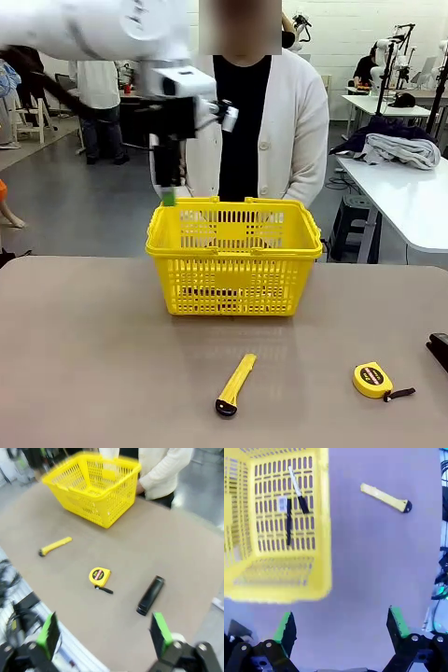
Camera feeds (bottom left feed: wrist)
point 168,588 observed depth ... 19.4 inches.
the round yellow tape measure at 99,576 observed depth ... 20.8 inches.
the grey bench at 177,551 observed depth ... 21.9 inches.
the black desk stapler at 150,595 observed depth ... 17.6 inches.
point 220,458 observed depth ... 103.1 inches.
